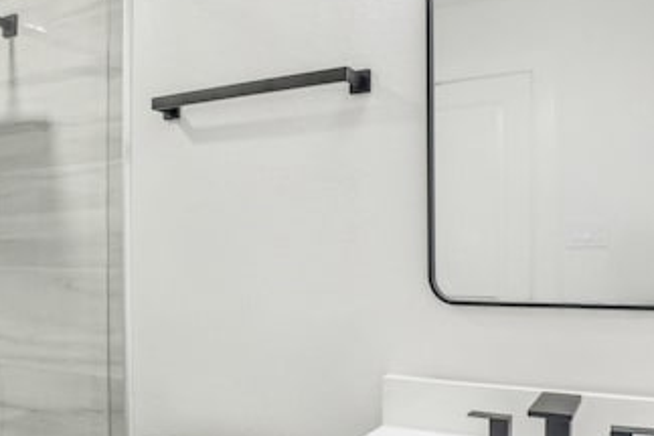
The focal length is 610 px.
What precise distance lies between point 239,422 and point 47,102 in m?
1.07

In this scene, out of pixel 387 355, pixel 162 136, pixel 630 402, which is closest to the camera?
pixel 630 402

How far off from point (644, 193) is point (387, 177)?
52 cm

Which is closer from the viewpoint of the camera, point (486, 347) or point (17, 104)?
point (486, 347)

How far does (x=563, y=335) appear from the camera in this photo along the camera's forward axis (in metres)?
1.15

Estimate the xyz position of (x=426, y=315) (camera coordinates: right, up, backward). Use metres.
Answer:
(0.22, -0.21, -1.29)

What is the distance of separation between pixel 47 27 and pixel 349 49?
0.97m

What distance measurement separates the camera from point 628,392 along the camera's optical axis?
108 centimetres

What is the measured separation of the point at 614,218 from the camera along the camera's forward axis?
1.12m

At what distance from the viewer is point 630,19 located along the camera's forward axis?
1.14 metres

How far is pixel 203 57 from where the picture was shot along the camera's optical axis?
64.8 inches

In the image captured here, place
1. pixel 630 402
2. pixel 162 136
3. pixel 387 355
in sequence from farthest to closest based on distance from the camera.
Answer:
pixel 162 136 → pixel 387 355 → pixel 630 402

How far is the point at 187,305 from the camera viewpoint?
1617mm

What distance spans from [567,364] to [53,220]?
1439 mm

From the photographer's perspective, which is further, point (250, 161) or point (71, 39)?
point (71, 39)

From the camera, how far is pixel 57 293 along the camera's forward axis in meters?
1.80

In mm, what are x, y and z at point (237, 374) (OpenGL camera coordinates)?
(-219, -394, -1525)

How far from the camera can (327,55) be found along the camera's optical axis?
146cm

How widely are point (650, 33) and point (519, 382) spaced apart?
700 millimetres

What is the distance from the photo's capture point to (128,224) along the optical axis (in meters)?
1.74

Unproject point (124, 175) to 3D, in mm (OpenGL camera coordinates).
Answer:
(-551, 110, -1752)

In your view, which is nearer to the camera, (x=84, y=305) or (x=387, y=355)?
(x=387, y=355)

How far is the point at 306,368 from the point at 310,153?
50cm
